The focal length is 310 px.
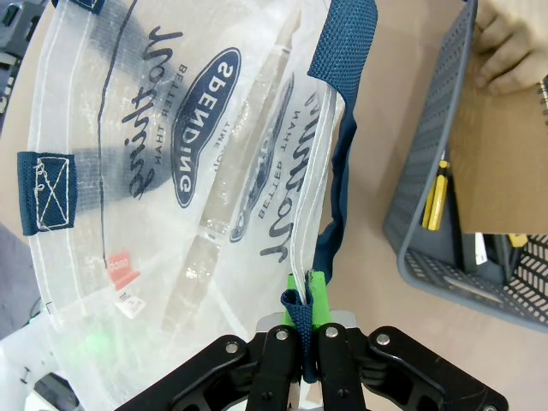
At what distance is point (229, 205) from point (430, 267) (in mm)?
233

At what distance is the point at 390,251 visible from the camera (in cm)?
35.8

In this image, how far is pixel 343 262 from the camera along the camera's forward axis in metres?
0.366

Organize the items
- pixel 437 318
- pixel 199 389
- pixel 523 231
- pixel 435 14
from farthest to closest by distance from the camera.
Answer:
pixel 437 318 > pixel 435 14 > pixel 523 231 > pixel 199 389

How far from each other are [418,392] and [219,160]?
12.32 inches

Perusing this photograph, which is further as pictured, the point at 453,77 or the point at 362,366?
the point at 453,77

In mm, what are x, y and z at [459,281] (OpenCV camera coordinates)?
(198, 74, 284)

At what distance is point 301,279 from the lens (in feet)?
0.404

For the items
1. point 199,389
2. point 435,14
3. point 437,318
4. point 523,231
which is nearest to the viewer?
point 199,389

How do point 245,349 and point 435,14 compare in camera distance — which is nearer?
point 245,349

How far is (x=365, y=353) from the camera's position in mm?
92

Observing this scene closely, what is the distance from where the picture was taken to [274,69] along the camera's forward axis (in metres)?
0.327

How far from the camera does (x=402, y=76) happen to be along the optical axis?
0.325 metres

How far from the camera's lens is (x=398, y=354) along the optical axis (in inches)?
3.29

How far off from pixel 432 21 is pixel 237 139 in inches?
11.72

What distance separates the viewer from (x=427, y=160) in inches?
9.70

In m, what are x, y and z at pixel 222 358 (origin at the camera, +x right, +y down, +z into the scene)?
(-0.016, 0.046, 0.088)

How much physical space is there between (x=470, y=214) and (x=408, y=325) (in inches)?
6.91

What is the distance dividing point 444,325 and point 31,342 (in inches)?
28.98

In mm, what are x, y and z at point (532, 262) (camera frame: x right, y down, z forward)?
(341, 67, 301)

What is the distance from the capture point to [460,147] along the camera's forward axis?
0.988 feet

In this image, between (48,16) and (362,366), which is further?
(48,16)

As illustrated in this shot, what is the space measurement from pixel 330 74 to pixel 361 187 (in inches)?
10.23
